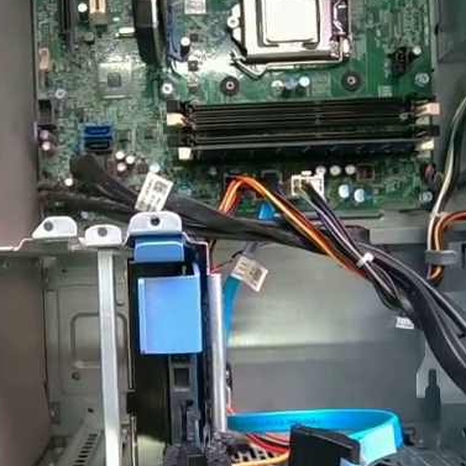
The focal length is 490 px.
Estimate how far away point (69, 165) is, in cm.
30.3
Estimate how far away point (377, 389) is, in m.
0.323
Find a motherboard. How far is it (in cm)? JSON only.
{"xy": [288, 80], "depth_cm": 29.7}
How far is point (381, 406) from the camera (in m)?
0.323
